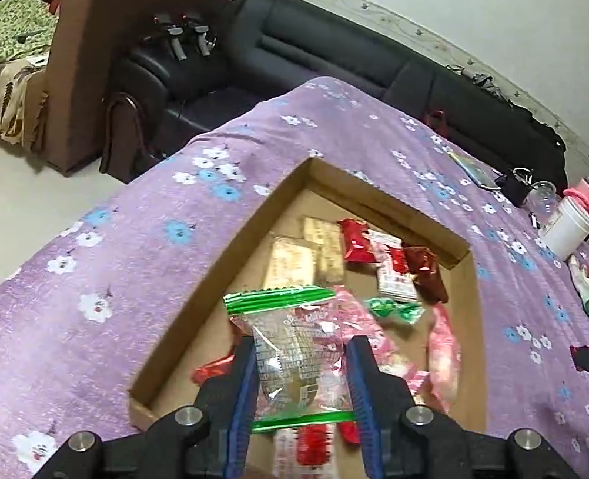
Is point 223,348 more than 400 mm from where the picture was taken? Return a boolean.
false
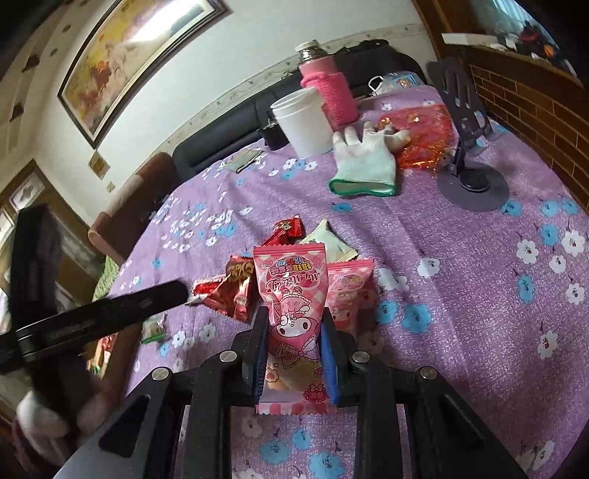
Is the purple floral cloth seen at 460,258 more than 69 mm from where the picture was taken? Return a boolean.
true
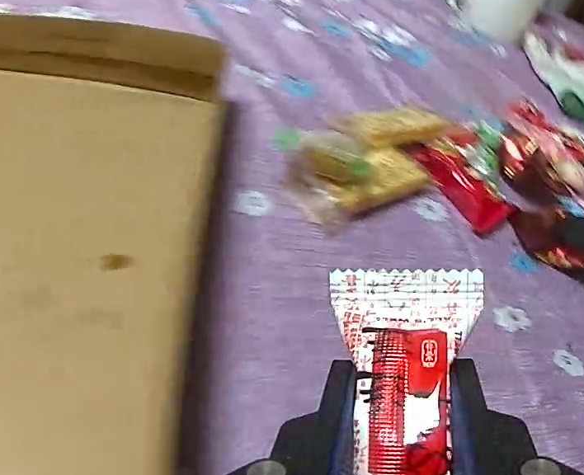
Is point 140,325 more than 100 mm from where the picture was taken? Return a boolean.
true
